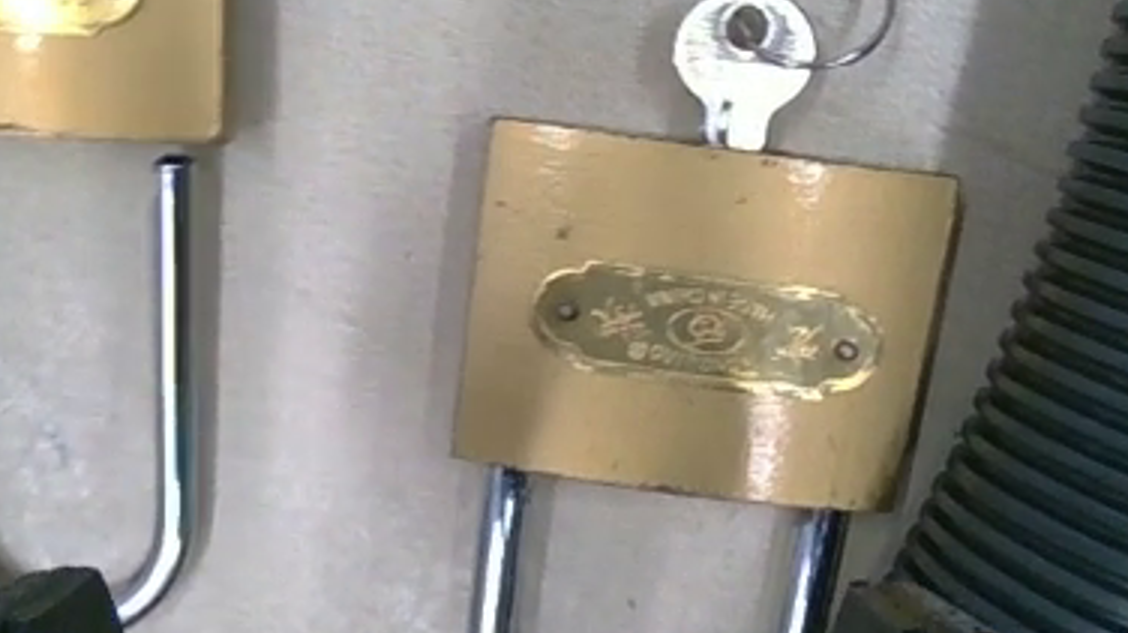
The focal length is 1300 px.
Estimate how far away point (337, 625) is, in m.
0.214
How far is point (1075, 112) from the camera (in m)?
0.192
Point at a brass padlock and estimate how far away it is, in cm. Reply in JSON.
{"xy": [709, 280], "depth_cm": 18.2}
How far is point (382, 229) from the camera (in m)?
0.199
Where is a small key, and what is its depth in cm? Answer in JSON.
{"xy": [745, 52], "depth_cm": 18.5}
